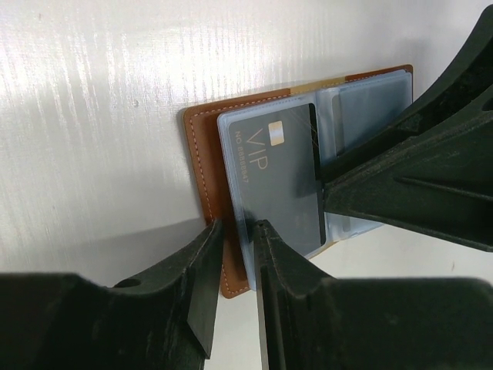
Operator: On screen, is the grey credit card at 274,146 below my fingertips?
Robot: No.
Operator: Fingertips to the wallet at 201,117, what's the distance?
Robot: 5.5 centimetres.
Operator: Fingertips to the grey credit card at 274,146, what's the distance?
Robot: 4.5 centimetres.
